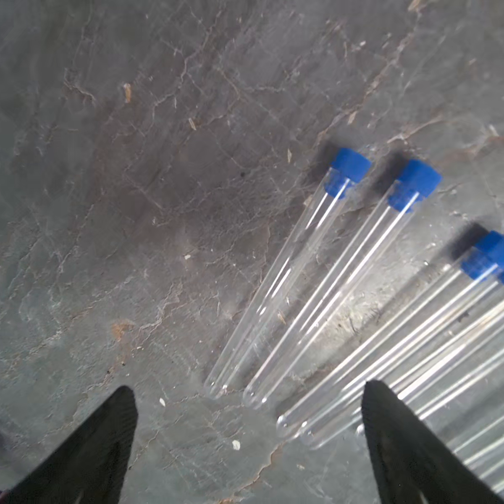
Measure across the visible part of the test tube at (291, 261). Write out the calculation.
Actual size ≈ 16.8 cm
Endpoints: (209, 396), (357, 153)
Apparent size = √((357 - 209)² + (396 - 153)²) = 285 px
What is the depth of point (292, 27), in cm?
13.0
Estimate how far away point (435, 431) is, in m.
0.166
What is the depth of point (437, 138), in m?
0.130
